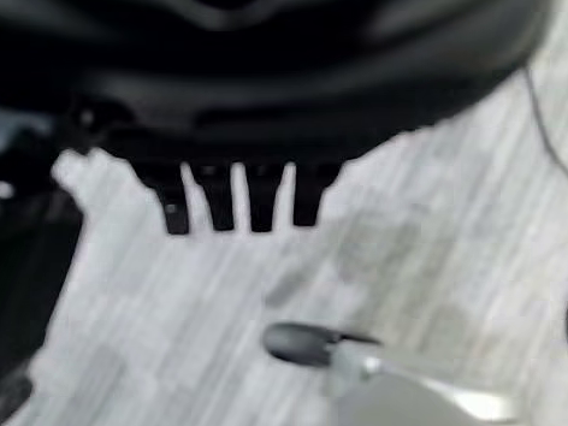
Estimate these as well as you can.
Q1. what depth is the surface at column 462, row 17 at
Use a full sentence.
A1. The z-distance from the camera to the surface at column 462, row 17 is 5.4 centimetres.

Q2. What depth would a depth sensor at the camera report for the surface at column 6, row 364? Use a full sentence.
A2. The camera is separated from the surface at column 6, row 364 by 6.8 centimetres.

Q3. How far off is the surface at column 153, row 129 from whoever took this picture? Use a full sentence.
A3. The distance from the camera to the surface at column 153, row 129 is 6.3 centimetres.

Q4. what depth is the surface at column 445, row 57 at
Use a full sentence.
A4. Looking through the camera, the surface at column 445, row 57 is about 5.8 centimetres away.

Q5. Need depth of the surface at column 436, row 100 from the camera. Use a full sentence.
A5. In this image, the depth of the surface at column 436, row 100 is roughly 6.5 centimetres.

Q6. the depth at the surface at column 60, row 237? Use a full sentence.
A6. From the look of it, the surface at column 60, row 237 is 6.7 centimetres from the camera.

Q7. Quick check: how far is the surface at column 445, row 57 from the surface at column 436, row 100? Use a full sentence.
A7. The surface at column 445, row 57 and the surface at column 436, row 100 are 0.8 centimetres apart.

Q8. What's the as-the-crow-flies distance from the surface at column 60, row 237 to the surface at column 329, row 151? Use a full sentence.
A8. The distance from the surface at column 60, row 237 to the surface at column 329, row 151 is 5.5 centimetres.

